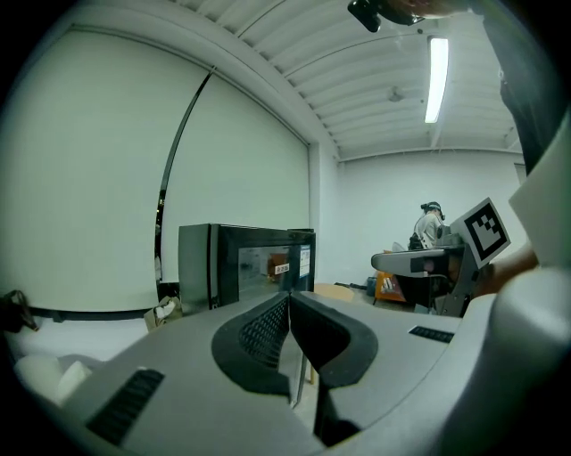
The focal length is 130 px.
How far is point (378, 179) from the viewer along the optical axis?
2.23m

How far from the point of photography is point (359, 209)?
2412mm

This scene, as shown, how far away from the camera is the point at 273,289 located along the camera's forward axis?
323mm

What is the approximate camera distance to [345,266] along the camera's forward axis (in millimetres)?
2459

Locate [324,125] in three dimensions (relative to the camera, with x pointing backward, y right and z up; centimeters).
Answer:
(-190.1, 62.1, 172.5)

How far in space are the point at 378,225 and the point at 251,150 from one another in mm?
2377

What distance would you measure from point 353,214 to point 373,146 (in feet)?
4.66

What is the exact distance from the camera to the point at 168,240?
28.29 inches

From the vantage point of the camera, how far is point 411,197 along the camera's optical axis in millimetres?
1865

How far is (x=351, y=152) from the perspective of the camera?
2.40m

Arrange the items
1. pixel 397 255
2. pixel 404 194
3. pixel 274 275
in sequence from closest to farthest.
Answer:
pixel 397 255 → pixel 274 275 → pixel 404 194

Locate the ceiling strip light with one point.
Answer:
(436, 77)

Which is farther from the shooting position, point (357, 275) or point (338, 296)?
point (357, 275)

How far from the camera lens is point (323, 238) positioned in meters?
1.93

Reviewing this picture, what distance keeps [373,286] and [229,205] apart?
241.0 centimetres

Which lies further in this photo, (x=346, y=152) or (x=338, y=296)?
(x=346, y=152)

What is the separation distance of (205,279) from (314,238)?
0.38 meters

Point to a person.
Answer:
(431,222)

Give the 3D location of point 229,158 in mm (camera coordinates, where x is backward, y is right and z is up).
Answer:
(-1031, -492, 589)
